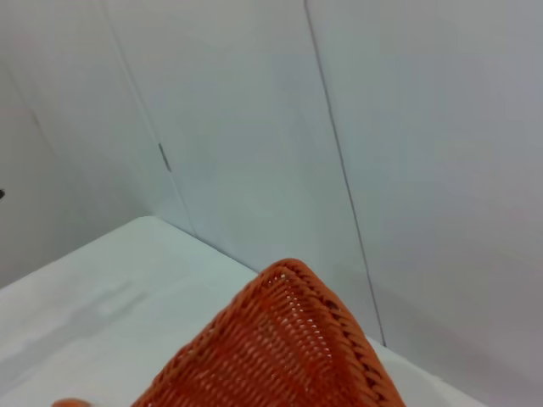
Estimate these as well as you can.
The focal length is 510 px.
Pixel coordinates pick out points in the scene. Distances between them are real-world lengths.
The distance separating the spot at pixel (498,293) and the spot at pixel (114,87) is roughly 62 cm.
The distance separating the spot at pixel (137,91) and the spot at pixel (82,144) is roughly 43 cm.
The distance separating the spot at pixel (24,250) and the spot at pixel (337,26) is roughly 115 cm.
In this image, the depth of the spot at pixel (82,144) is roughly 108 cm.
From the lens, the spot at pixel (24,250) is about 127 cm away.
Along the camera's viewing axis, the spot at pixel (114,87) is 77 cm out.
